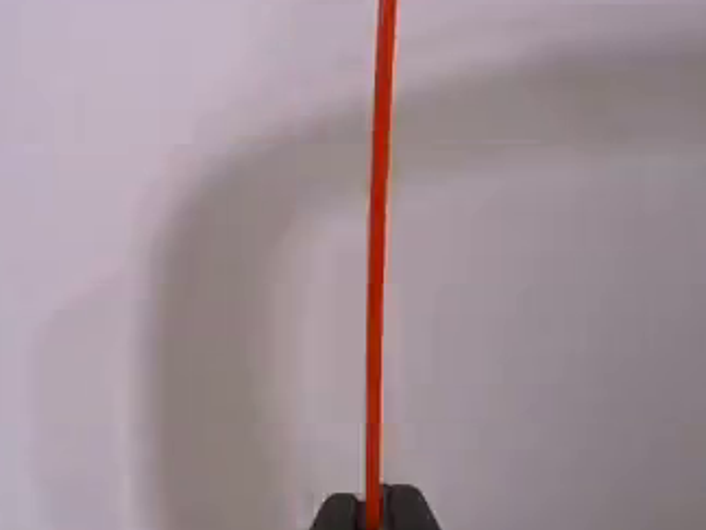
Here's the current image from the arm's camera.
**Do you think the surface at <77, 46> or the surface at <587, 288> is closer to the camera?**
the surface at <587, 288>

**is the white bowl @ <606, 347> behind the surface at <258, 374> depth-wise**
no

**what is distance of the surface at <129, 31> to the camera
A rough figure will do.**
approx. 25 cm

